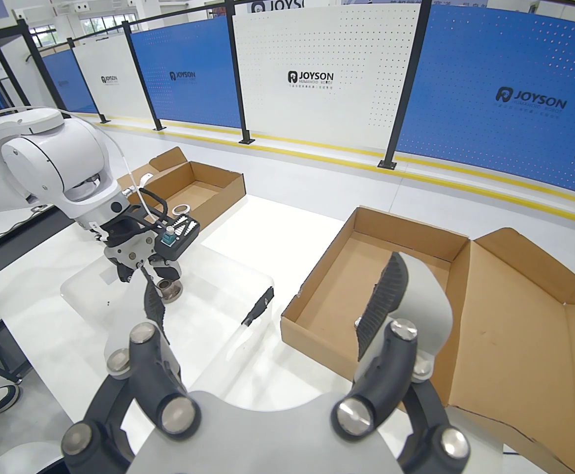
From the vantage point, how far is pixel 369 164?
77.79 inches

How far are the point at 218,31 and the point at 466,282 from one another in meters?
2.416

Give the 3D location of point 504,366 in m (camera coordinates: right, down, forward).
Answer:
(0.275, 0.164, 0.289)

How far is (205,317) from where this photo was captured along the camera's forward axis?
1.298 feet

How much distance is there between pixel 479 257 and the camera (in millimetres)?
409

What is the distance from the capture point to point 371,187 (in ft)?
5.836

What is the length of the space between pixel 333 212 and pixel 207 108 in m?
1.765

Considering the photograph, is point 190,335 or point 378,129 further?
point 378,129

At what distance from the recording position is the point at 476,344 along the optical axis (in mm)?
301

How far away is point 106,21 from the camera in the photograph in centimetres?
303.4

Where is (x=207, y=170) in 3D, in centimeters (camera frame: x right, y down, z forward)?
(-25.2, -19.7, 71.2)

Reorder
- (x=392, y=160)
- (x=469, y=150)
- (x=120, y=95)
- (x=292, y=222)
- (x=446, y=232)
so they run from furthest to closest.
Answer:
(x=120, y=95)
(x=392, y=160)
(x=469, y=150)
(x=292, y=222)
(x=446, y=232)

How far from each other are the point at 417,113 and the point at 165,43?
230.0cm

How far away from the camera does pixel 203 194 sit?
2.275ft

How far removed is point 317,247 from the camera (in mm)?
521

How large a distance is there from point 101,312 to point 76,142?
29.8 cm

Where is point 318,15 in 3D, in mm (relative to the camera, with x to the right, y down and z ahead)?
(215, -1516, 1586)

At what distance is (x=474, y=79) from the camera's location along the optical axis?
1427mm

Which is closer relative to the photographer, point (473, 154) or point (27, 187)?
point (27, 187)

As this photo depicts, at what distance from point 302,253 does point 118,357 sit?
0.444 m

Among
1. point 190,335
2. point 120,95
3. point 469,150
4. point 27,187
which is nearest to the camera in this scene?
point 27,187

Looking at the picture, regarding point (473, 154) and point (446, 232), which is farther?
point (473, 154)

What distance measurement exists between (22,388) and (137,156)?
2.074 meters
